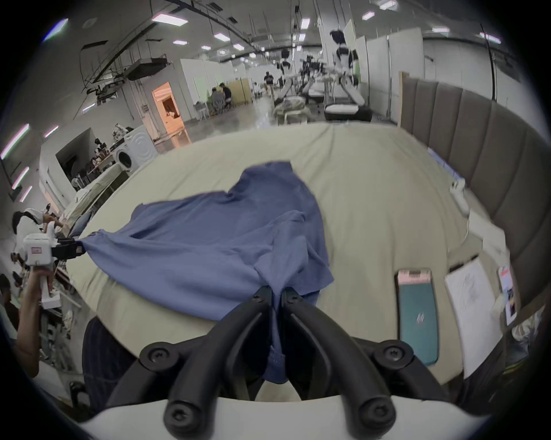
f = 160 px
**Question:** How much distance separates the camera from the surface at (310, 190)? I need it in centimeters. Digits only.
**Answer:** 39.6

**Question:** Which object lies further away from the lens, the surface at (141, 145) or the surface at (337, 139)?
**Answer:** surface at (141, 145)

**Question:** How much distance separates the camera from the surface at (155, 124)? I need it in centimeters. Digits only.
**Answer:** 545.1

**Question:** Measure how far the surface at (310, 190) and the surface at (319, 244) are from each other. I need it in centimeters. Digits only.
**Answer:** 17.2

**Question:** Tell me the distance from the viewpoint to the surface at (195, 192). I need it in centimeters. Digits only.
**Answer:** 48.7

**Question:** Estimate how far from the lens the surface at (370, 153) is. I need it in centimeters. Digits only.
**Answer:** 49.6

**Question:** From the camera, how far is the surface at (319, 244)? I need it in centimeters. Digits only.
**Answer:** 26.9

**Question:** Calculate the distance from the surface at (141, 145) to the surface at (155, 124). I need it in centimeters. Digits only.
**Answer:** 579.4

